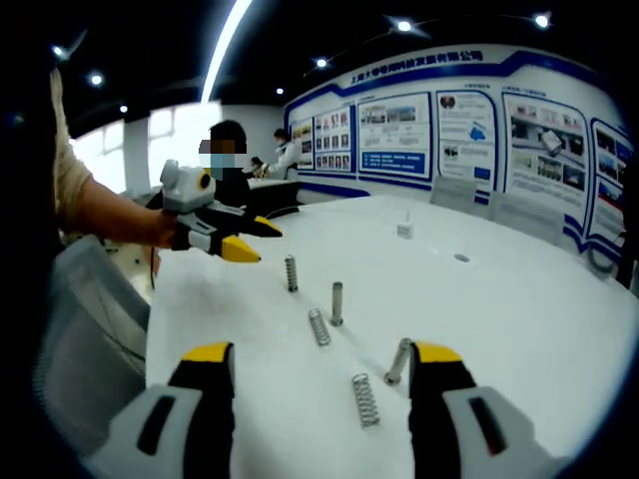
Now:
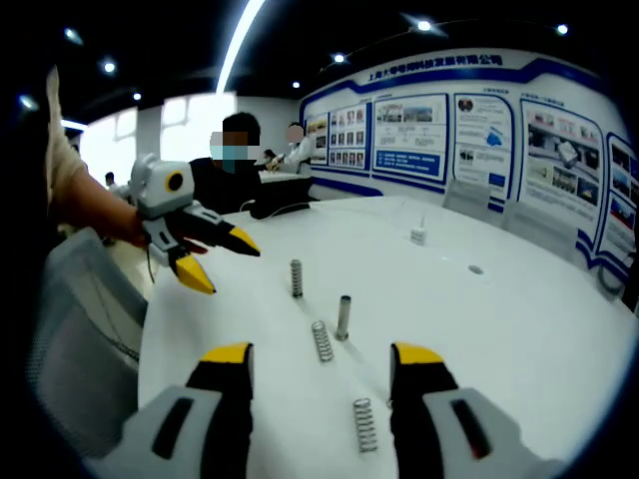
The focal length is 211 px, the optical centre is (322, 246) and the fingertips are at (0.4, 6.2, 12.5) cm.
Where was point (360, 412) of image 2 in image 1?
[360, 388]
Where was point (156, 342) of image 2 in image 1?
[160, 341]
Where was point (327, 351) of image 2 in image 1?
[324, 336]
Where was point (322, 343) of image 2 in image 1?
[319, 329]
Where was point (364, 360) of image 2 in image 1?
[360, 342]
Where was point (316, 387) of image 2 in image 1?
[315, 370]
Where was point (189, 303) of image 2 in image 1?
[189, 304]
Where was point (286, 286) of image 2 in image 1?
[281, 282]
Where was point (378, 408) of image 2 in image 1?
[378, 385]
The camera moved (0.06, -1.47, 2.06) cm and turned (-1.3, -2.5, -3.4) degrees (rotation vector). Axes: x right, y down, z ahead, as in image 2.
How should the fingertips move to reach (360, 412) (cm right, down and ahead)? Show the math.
Match in image 1: (360, 388)
Lens distortion: too large to triangulate
Depth by eye ≈ 13.6 cm
Right of the camera ≈ 3.2 cm
Down from the camera ≈ 14.2 cm
From the fingertips = (right, down, depth) − fingertips = (3.2, 14.2, 13.6) − (0.4, 6.2, 12.5) = (2.8, 8.0, 1.1) cm
Is that point where the fingertips would close? no
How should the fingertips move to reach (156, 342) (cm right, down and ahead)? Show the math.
Match in image 1: (160, 341)
Lens distortion: too large to triangulate
Depth by eye ≈ 18.1 cm
Right of the camera ≈ -21.0 cm
Down from the camera ≈ 12.1 cm
From the fingertips = (right, down, depth) − fingertips = (-21.0, 12.1, 18.1) − (0.4, 6.2, 12.5) = (-21.4, 5.9, 5.6) cm
Is that point where the fingertips would close? no
